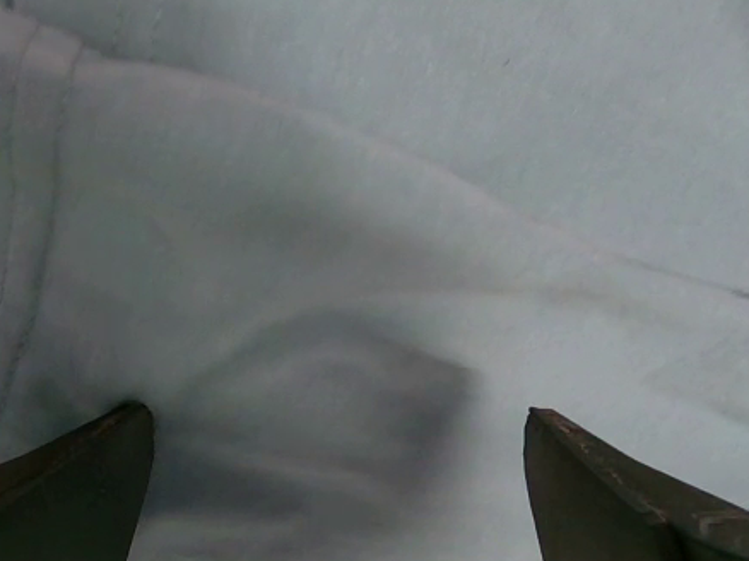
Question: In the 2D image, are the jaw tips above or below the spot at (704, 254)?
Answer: below

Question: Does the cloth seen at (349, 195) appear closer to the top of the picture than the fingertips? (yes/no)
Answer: yes

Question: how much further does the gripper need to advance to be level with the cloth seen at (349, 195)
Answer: ~3.1 centimeters

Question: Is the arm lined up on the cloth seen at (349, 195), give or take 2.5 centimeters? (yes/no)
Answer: no

